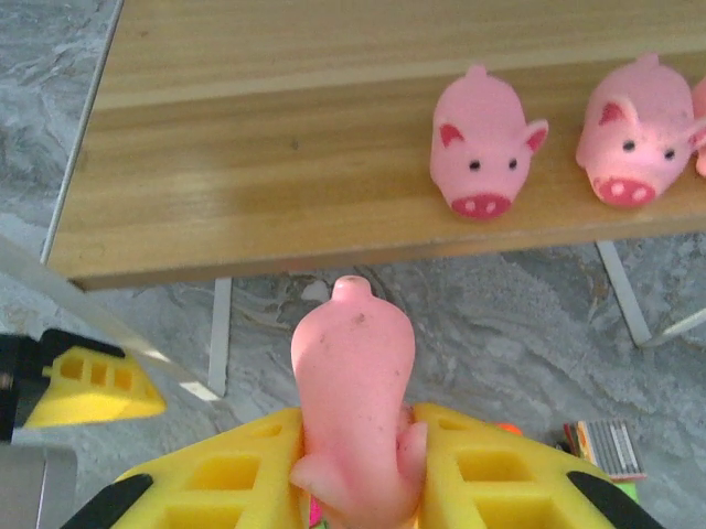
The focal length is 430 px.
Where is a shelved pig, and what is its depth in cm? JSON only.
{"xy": [483, 148], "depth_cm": 12.5}
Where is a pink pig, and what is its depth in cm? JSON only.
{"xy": [351, 386], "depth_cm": 7.5}
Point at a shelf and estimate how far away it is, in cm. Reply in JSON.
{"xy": [276, 189], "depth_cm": 15.1}
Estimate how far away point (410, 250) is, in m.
0.142
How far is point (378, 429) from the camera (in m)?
0.073
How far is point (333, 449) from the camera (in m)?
0.073
